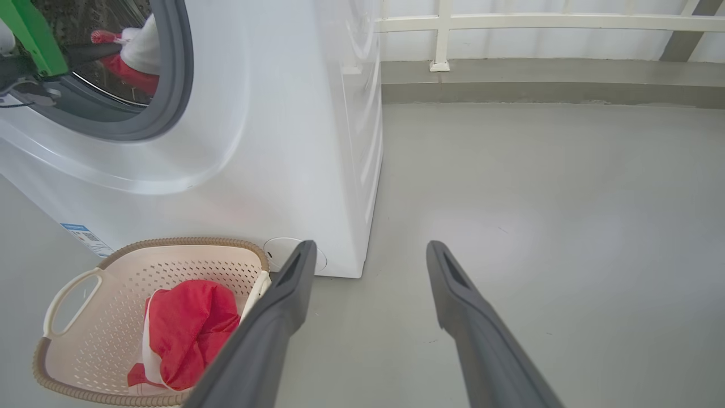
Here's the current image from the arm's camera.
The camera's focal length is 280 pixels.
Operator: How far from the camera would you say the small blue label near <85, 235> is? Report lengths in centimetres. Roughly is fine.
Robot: Approx. 56cm.
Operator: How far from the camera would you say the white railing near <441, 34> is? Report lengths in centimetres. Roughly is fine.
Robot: Approx. 101cm.
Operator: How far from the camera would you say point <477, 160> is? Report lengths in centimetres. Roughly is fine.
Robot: Approx. 79cm.
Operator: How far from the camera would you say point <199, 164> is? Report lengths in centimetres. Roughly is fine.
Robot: Approx. 39cm.
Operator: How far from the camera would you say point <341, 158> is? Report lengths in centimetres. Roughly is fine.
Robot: Approx. 33cm.
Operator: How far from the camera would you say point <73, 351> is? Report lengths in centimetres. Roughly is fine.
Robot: Approx. 39cm.
